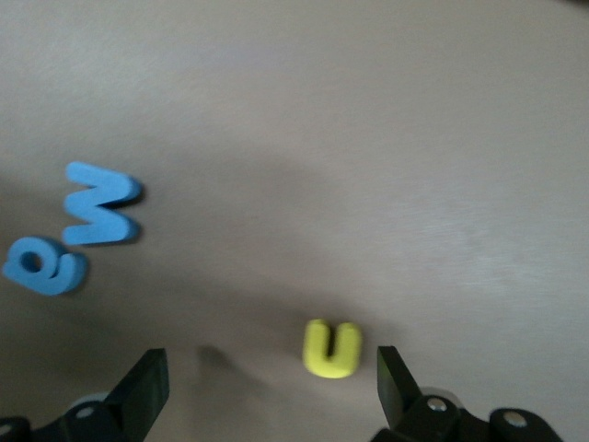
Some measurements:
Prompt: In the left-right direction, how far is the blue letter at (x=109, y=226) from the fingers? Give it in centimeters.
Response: Just about 7.5 centimeters left.

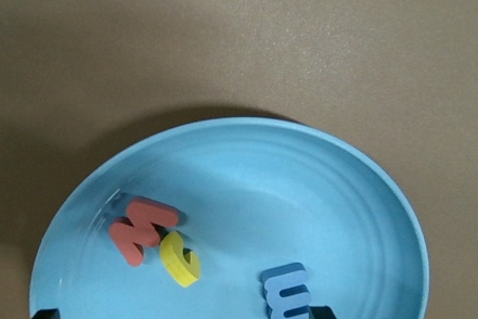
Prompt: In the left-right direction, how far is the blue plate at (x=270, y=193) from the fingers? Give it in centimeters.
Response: Just about 3.9 centimeters right.

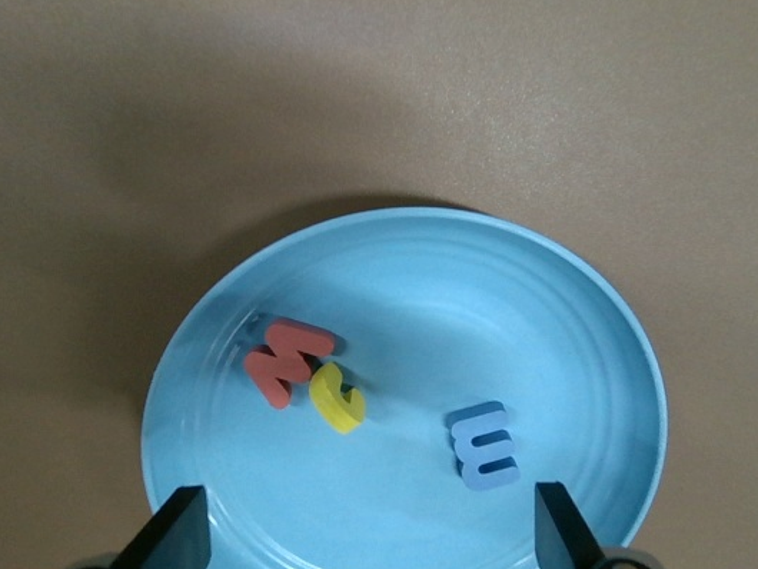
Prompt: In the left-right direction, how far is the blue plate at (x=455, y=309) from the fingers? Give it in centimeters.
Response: Just about 2.9 centimeters right.

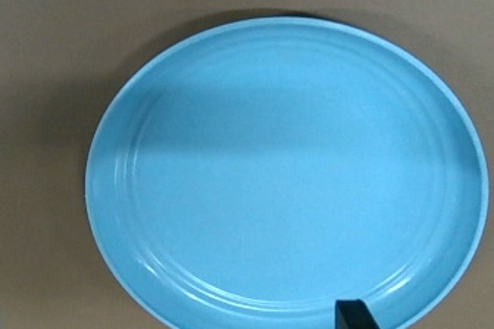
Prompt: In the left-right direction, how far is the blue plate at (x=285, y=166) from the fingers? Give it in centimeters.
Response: Just about 5.3 centimeters right.

